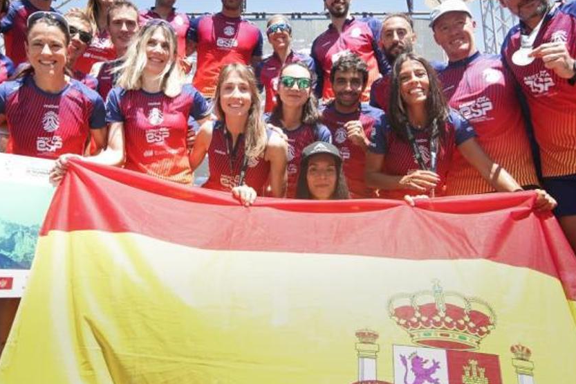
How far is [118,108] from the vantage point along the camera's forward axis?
3.44m

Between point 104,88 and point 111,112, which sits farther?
point 104,88

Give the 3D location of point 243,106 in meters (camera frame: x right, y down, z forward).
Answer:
(-0.30, -0.58, 3.49)

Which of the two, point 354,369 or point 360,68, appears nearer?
point 354,369

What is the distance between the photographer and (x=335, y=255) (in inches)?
101

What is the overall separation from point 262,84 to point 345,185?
2.22 metres

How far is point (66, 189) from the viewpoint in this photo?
2684mm

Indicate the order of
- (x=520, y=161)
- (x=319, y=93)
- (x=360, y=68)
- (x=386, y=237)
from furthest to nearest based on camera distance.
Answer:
(x=319, y=93), (x=360, y=68), (x=520, y=161), (x=386, y=237)

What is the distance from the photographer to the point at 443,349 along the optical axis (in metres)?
2.34

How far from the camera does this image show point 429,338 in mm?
2339

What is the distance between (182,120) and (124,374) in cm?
187

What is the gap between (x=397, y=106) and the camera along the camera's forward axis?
359 centimetres

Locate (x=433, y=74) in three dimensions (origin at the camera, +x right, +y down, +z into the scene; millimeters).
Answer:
(961, -782, 3522)

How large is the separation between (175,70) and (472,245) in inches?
88.9

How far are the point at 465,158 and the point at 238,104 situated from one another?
1.52 meters

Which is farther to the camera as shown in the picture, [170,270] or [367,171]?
[367,171]

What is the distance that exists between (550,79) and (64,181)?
285 centimetres

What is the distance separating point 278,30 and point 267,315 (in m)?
3.38

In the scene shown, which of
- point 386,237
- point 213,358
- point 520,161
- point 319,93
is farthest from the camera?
point 319,93

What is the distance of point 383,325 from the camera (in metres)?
2.33

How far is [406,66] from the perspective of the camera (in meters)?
3.57

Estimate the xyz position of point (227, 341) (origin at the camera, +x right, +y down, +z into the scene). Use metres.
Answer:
(-0.25, 0.62, 2.20)

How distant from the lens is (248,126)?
3.52m
